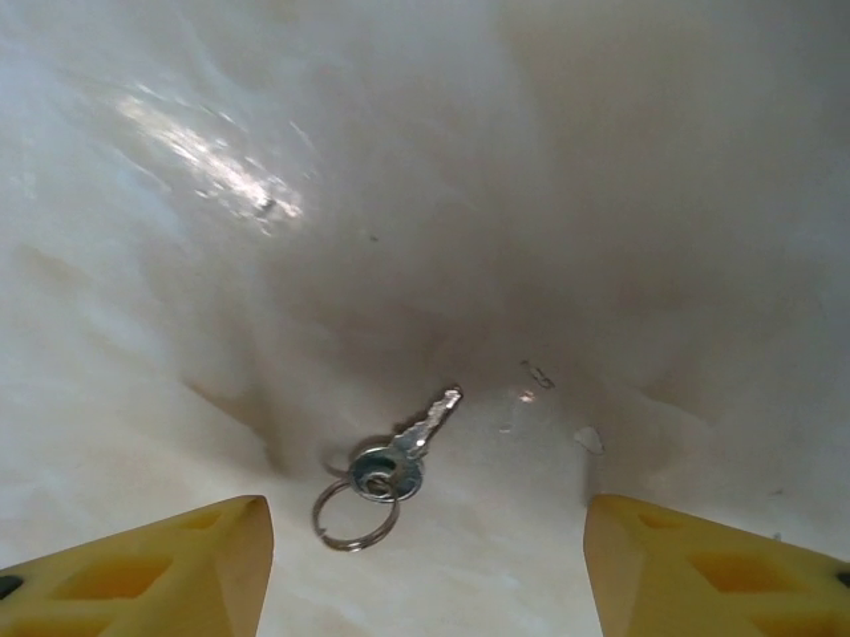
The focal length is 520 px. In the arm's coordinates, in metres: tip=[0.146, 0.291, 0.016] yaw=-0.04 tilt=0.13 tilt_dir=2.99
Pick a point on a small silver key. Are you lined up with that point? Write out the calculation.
Small silver key: pixel (415, 433)
Going straight down, the gripper lands at: (433, 490)
Offset right in the image ≈ -0.004 m
Offset up in the image ≈ 0.014 m
Image right, in the arm's axes = (cos(yaw), sin(yaw)) = (cos(-0.04), sin(-0.04)) = (0.999, -0.040)
Image up, in the arm's axes = (-sin(yaw), cos(yaw)) = (0.040, 0.999)
Move = offset right · image right + offset up · image up = -0.004 · (0.999, -0.040) + 0.014 · (0.040, 0.999) = (-0.003, 0.014) m
Target = tip + move = (0.146, 0.291) + (-0.003, 0.014) = (0.143, 0.305) m
Distance to move = √((-0.003)² + 0.014²) = 0.014 m
Lined up (within 0.02 m)? 0.014 < 0.02, so yes
